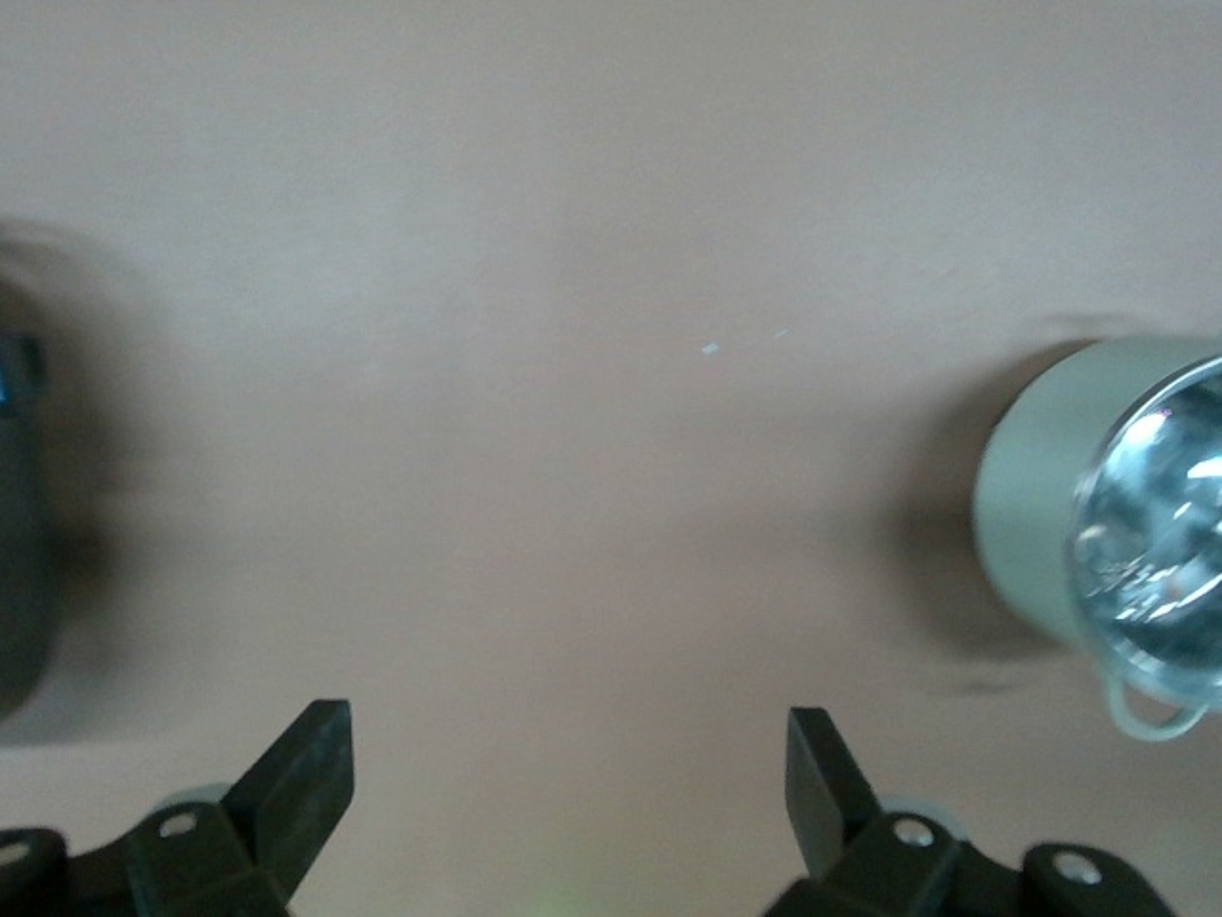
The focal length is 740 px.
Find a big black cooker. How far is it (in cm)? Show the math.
Pixel: (21, 554)
Endpoints: (27, 335), (27, 696)
Size in the image = 696 − 335 = 361 px
Real size ≈ 26.1 cm
Distance from the camera = focal length × real size ÷ size in the image = 740 × 26.1 ÷ 361 = 53.5 cm
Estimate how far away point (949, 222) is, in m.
0.558
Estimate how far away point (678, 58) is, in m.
0.531
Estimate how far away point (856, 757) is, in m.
0.636
